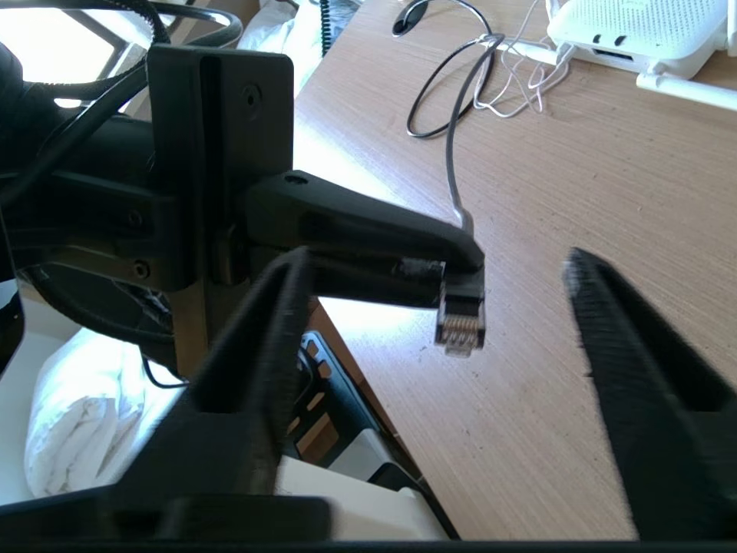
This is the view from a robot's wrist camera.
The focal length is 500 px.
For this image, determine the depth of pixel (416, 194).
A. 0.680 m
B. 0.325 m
A
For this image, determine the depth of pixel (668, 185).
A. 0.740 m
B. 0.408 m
B
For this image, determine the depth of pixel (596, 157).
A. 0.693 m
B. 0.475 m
B
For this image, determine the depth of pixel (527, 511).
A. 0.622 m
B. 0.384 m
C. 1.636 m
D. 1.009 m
B
